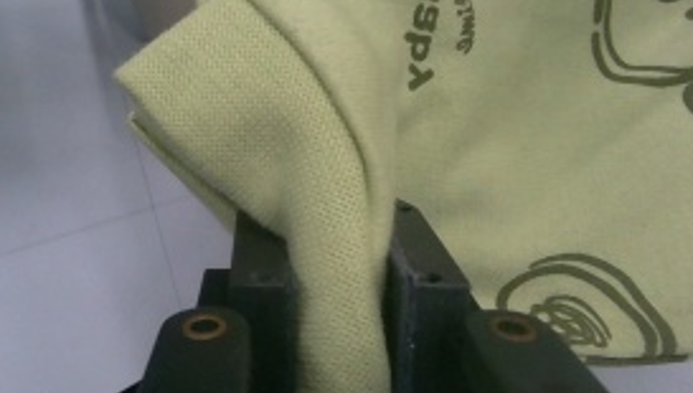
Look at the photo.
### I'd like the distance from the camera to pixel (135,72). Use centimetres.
8.3

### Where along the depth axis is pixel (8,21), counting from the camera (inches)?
11.8

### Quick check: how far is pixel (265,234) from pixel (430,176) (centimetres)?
5.4

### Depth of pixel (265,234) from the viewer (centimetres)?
9.3

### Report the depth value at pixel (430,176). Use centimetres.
13.4

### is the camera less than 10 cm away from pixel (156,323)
No.

